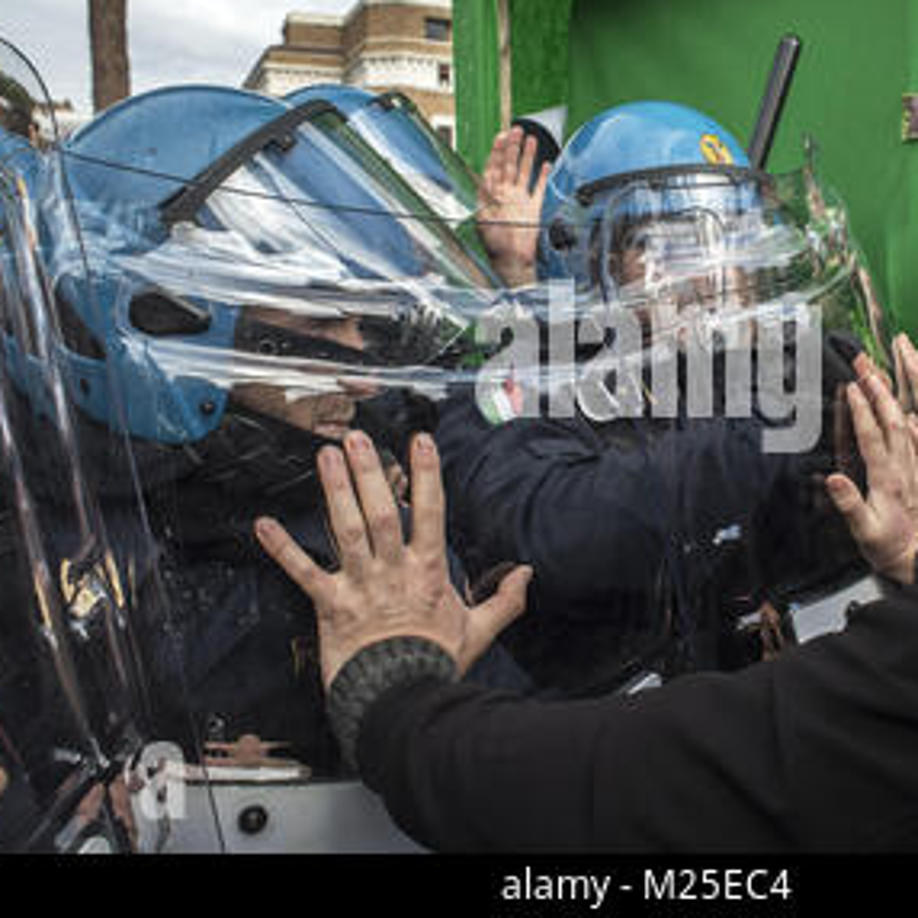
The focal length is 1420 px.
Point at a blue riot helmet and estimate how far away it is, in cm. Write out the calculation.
Location: (255, 268)
Opposite edges: (81, 226), (473, 316)
Size in pixels = √((473 − 81)² + (316 − 226)²) = 402 px
Real size ≈ 29.2 cm
Depth = focal length × real size / size in pixels = 1420 × 29.2 / 402 = 103.1 cm
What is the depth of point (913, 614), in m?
0.82
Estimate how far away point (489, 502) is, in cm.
102.1
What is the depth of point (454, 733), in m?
0.89
